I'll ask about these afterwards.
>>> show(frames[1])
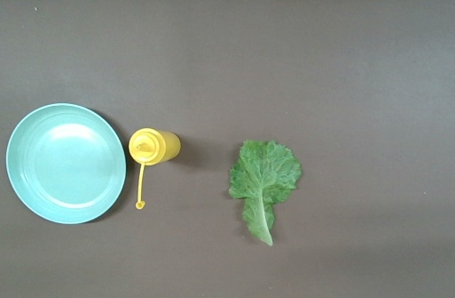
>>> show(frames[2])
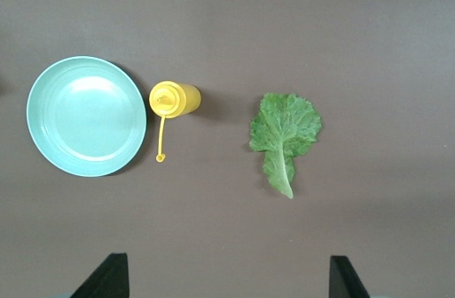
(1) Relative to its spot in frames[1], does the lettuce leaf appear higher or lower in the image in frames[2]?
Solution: higher
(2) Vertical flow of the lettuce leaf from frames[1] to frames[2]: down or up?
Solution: up
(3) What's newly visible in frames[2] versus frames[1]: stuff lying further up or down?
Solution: down
